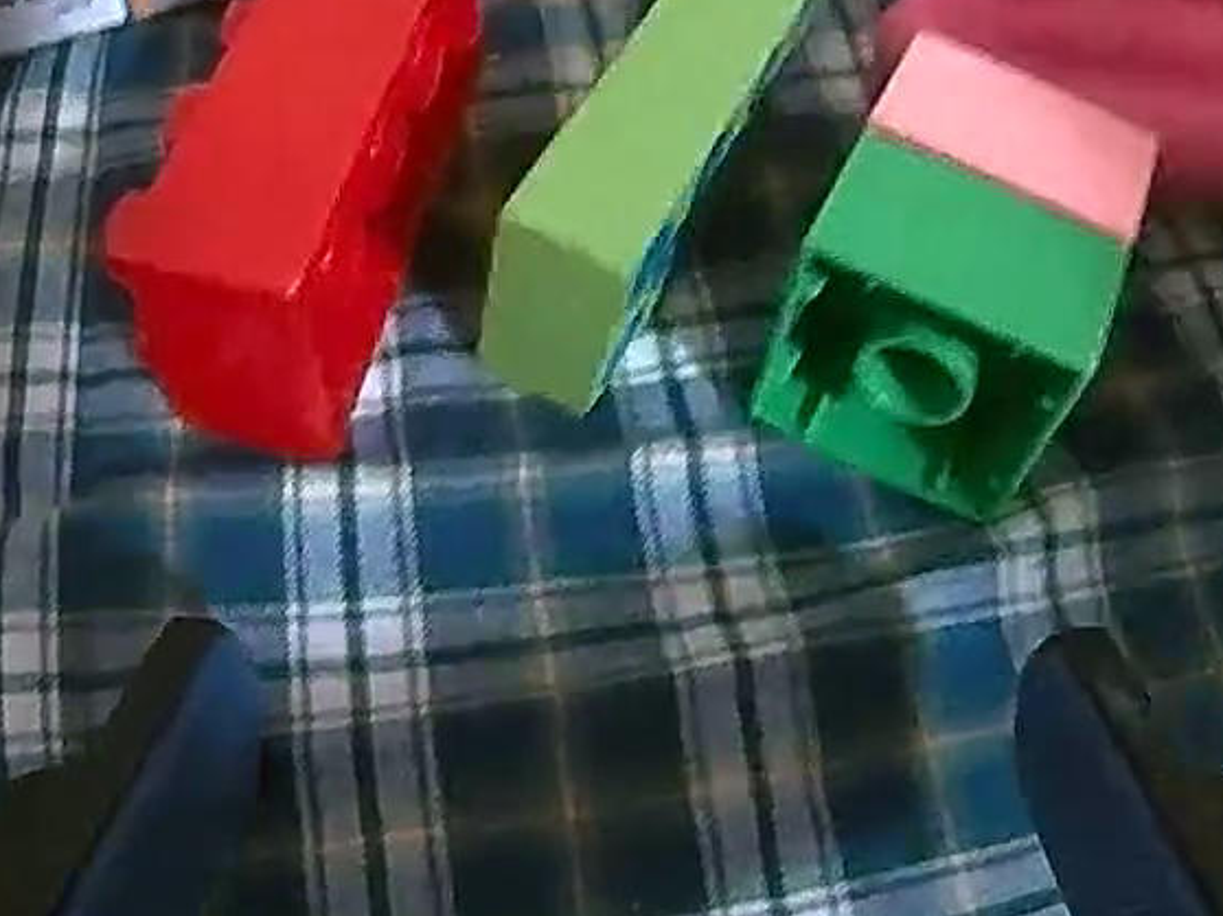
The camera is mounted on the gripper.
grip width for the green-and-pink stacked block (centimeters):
3
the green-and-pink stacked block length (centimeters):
5
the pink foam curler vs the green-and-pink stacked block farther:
pink foam curler
